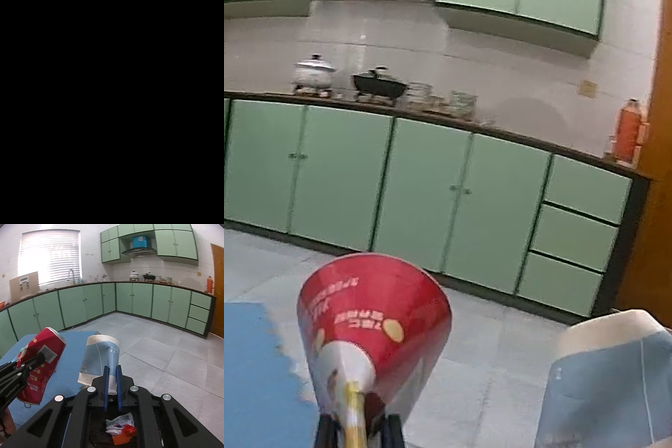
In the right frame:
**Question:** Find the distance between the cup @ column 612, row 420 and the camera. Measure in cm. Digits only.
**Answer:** 14.7

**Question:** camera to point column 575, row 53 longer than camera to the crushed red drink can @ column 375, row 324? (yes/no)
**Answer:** Yes.

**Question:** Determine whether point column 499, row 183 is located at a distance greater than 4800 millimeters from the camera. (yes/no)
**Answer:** No.

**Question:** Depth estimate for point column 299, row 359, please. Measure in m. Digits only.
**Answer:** 1.225

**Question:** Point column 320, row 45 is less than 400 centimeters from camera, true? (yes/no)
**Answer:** Yes.

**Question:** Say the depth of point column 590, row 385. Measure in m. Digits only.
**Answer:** 0.154

